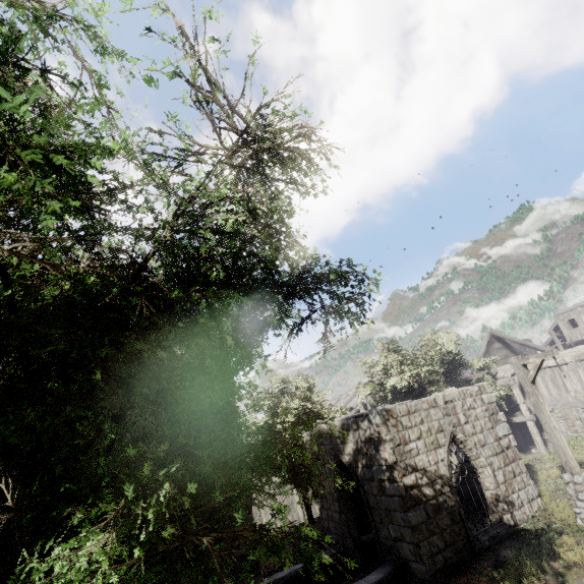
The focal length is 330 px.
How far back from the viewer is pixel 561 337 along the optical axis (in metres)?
37.3

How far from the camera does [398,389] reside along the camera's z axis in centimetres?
2184

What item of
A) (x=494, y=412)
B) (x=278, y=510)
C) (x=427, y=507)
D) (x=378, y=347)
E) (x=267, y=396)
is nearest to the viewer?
(x=278, y=510)

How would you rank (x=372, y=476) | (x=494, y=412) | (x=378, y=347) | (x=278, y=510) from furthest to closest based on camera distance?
(x=378, y=347)
(x=494, y=412)
(x=372, y=476)
(x=278, y=510)

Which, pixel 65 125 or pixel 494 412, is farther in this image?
pixel 494 412

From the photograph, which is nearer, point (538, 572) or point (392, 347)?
point (538, 572)

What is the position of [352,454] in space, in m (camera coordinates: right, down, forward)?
(2.25, 6.09, 12.60)

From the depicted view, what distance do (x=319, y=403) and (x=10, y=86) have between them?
21.0 meters

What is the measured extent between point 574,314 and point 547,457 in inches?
872

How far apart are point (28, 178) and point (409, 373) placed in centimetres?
2183

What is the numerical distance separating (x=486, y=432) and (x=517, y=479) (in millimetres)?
1765

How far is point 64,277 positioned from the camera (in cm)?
277

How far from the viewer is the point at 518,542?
34.1 ft

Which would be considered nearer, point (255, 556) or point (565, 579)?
point (255, 556)

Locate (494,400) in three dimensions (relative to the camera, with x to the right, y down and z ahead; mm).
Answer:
(8248, 4399, 13793)

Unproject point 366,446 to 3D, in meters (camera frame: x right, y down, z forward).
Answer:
(2.62, 5.44, 11.84)

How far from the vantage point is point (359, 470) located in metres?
12.3

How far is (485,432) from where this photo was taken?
1290 centimetres

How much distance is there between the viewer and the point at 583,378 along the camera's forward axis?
20.1 meters

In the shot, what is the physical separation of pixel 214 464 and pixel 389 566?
32.5 feet

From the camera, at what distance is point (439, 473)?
445 inches

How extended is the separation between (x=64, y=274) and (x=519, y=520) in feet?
50.9

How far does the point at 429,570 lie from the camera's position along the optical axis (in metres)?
9.81
